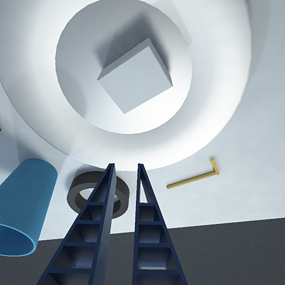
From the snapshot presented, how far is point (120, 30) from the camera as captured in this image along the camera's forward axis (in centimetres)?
20.0

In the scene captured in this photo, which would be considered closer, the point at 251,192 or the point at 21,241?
the point at 21,241

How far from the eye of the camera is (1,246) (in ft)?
0.888

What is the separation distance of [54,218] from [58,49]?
33.5cm

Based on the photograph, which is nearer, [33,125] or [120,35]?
[120,35]

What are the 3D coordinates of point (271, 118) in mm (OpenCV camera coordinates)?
(164, -31, 261)

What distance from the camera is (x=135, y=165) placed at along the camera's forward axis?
0.292 metres

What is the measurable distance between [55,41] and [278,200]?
1.369 ft

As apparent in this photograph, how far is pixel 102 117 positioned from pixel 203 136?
0.130 metres

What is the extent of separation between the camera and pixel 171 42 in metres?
0.206

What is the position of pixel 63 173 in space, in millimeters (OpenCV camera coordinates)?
(-128, 51, 333)

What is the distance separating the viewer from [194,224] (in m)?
0.417

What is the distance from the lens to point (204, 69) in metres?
0.217

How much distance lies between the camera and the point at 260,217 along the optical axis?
39.7cm

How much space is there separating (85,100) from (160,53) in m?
0.102

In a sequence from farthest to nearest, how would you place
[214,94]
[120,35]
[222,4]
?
[214,94], [120,35], [222,4]

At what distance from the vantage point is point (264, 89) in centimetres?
23.7
